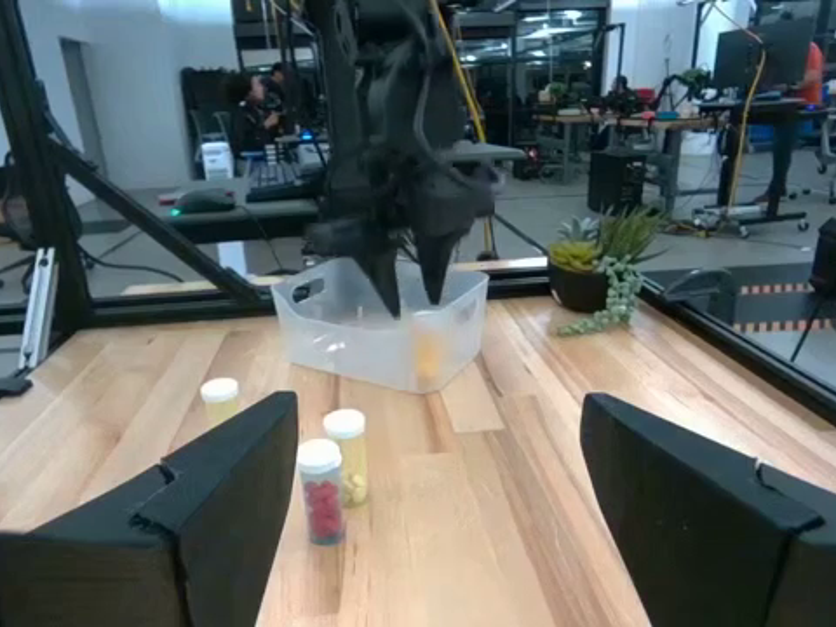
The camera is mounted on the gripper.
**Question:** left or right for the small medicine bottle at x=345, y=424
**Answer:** left

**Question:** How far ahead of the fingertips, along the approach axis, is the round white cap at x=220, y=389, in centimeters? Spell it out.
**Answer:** twenty-eight centimetres

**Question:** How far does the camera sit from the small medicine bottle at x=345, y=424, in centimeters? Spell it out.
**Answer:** thirty-seven centimetres

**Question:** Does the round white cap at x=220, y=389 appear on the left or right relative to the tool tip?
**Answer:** left

